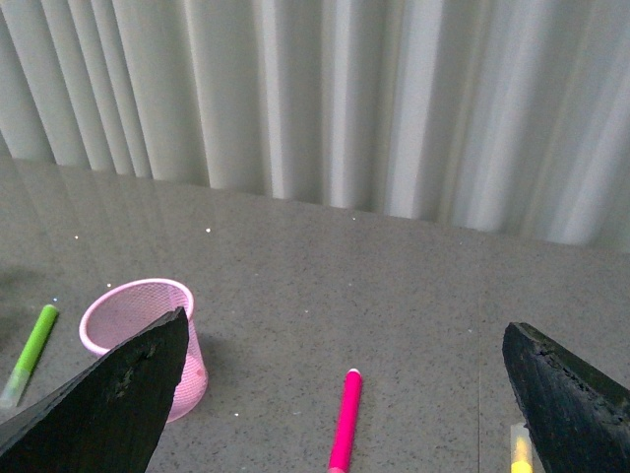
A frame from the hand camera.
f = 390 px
Please say whether the green marker @ (33, 347) appears left or right of the pink pen @ (342, 447) in the photo.
Answer: left
When the green marker @ (33, 347) is moved to the pink pen @ (342, 447), is the motion up or down in the image?
Answer: down
